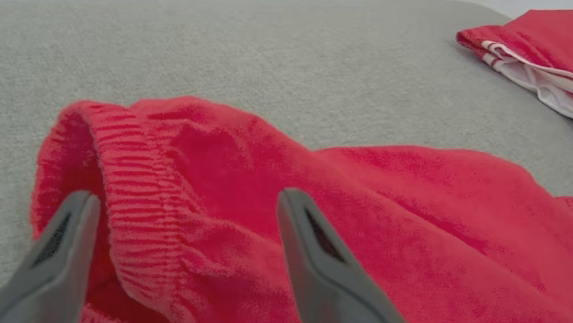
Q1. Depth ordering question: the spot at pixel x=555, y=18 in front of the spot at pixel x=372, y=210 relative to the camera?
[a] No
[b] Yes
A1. [a] No

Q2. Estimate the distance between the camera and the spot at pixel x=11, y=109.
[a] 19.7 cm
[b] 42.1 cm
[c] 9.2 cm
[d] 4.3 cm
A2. [a] 19.7 cm

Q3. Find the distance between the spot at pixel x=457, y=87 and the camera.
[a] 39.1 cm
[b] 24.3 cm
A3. [a] 39.1 cm

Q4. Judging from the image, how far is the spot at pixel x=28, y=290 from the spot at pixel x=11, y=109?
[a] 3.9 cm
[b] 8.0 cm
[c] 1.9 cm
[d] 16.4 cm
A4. [d] 16.4 cm

